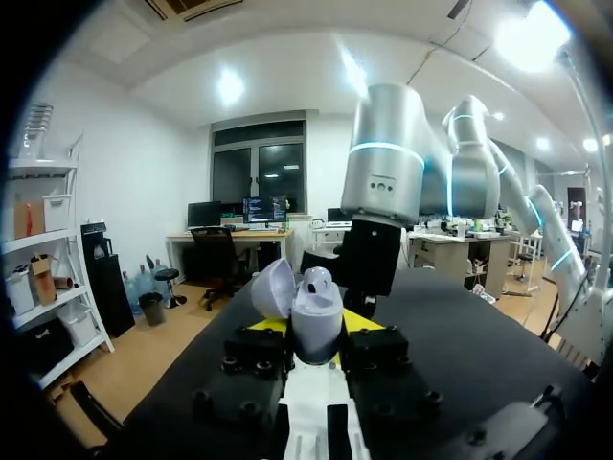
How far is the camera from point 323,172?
279.6cm

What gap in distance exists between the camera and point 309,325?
90 millimetres

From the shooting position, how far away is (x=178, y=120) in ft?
6.992

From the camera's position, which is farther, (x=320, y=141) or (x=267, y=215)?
(x=320, y=141)

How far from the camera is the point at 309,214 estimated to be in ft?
9.502

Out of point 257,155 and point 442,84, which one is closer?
point 442,84

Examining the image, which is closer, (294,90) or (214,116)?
(294,90)

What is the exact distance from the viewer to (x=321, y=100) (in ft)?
7.554

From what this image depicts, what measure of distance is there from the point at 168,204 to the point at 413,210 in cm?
293.8

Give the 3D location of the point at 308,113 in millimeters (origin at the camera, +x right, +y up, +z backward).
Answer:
(-102, 1841, -2676)

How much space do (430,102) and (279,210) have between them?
2.599m

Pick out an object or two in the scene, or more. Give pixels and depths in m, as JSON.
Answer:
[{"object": "earbud case", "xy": [308, 304], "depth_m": 0.095}]

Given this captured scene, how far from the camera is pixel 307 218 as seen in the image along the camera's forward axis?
9.095 ft

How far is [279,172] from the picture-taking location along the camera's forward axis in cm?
295.3

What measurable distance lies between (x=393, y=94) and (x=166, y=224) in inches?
114.08

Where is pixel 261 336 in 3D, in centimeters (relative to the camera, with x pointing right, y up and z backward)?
(-2.5, -4.6, -8.0)

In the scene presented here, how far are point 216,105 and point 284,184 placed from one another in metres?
1.598

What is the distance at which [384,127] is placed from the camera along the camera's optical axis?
7.73 inches
